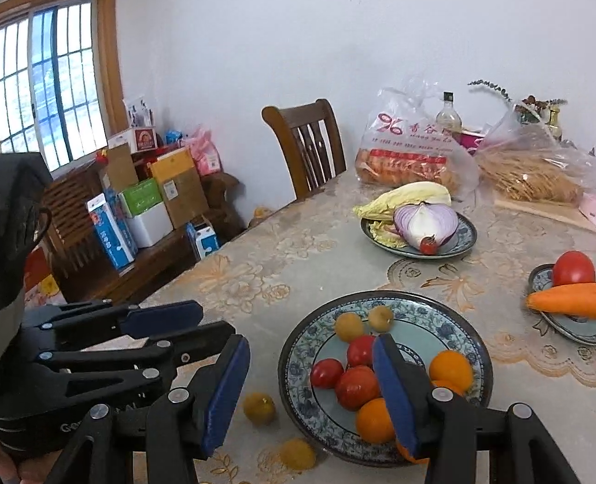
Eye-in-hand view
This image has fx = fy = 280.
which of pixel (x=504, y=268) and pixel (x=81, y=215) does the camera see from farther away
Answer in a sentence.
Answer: Of the pair pixel (x=504, y=268) and pixel (x=81, y=215), the one farther out is pixel (x=81, y=215).
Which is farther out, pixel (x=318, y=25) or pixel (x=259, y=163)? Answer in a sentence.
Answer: Between pixel (x=318, y=25) and pixel (x=259, y=163), the object deeper in the scene is pixel (x=259, y=163).
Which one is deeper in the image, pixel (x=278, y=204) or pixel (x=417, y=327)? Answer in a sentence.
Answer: Between pixel (x=417, y=327) and pixel (x=278, y=204), the one lying at greater depth is pixel (x=278, y=204).
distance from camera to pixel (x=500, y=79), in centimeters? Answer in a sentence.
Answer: Looking through the camera, pixel (x=500, y=79) is about 73.2 centimetres away.
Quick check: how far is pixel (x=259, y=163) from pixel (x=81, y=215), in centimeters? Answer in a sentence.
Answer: Going straight from pixel (x=259, y=163) to pixel (x=81, y=215) covers 118.9 centimetres.
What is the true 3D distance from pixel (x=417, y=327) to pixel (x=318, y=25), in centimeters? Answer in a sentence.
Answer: The Euclidean distance from pixel (x=417, y=327) to pixel (x=318, y=25) measures 134.0 centimetres.
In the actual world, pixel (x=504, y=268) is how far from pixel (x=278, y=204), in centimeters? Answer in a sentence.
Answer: Between pixel (x=504, y=268) and pixel (x=278, y=204), the distance is 143.5 centimetres.
